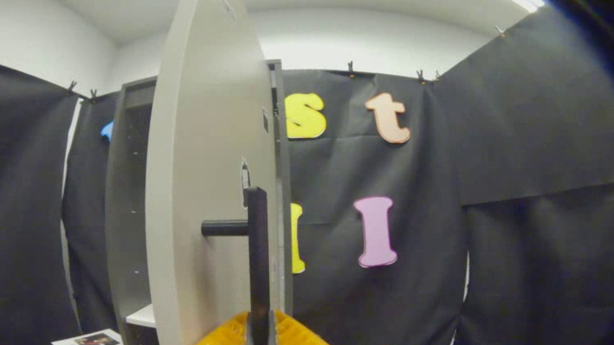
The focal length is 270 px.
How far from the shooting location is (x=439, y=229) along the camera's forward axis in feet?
3.016

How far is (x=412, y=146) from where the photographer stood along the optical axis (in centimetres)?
101.4

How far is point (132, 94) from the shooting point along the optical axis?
46.1 centimetres

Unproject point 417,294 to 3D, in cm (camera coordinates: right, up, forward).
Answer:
(46.1, -50.9, 85.1)

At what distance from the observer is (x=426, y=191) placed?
0.965 meters

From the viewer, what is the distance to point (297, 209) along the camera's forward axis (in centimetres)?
95.2

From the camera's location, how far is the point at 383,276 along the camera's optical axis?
0.874 meters

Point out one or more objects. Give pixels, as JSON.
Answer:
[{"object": "door", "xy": [207, 199]}]

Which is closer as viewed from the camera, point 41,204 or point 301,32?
point 41,204

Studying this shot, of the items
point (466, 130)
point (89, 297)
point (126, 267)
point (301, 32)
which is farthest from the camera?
point (301, 32)

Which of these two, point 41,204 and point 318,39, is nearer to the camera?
point 41,204

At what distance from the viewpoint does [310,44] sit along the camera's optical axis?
125.3 cm

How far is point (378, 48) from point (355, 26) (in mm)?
253

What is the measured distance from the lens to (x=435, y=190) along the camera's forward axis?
0.965m

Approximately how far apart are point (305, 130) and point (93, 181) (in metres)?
0.853

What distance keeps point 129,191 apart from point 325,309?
0.808 meters

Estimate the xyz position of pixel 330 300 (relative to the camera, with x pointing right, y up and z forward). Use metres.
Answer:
(0.104, -0.525, 0.850)

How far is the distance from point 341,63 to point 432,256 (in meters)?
1.066
